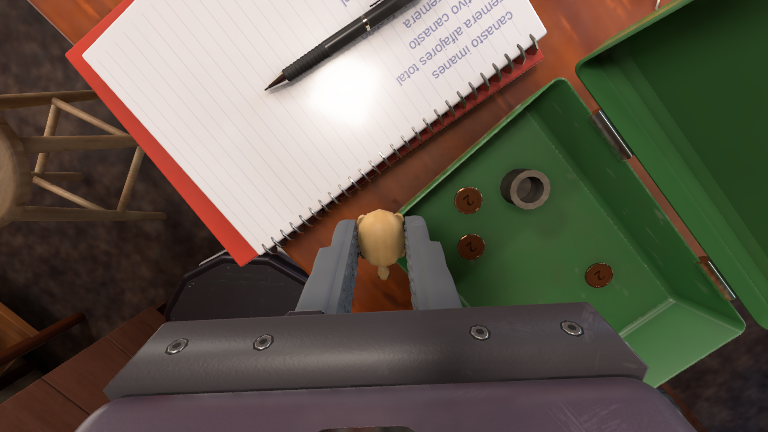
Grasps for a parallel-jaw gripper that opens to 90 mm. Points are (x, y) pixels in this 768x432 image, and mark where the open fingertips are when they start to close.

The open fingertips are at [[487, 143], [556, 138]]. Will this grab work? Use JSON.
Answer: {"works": false, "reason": "misses"}

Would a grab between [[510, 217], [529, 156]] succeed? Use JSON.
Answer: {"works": true}

